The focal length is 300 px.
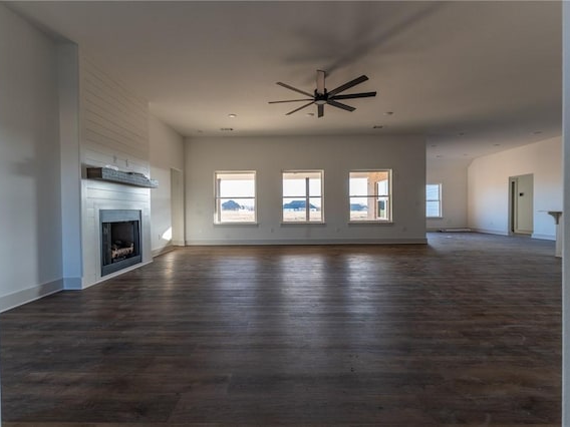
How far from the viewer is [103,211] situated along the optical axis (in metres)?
4.21

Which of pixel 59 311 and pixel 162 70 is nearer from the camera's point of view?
pixel 59 311

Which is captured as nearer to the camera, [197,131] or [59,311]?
[59,311]

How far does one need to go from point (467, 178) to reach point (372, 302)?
477 inches

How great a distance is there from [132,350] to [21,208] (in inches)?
91.4

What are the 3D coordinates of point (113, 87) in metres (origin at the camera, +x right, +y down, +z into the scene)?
(-2.66, -1.95, 4.53)

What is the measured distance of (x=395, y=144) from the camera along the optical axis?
8.63 meters

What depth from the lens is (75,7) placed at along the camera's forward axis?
300cm

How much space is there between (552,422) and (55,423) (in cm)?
228

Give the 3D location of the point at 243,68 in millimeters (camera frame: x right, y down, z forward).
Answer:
(-617, -2135, 4340)

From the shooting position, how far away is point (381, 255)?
6586mm

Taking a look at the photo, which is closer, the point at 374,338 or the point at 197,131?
the point at 374,338

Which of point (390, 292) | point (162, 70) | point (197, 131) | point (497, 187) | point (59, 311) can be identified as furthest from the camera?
point (497, 187)

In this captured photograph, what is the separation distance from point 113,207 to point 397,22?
4.54 metres

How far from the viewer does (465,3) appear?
9.80 feet

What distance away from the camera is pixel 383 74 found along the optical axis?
460 cm

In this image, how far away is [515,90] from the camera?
5287 mm

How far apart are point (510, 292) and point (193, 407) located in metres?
3.71

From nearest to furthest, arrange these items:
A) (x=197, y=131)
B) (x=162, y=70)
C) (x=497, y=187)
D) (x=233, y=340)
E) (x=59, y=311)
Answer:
(x=233, y=340) < (x=59, y=311) < (x=162, y=70) < (x=197, y=131) < (x=497, y=187)

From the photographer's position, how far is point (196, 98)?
5490 millimetres

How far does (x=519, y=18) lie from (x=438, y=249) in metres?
5.29

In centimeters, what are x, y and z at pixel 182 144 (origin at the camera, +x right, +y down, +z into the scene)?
(-294, -196, 835)

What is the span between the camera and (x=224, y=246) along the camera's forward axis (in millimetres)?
8340
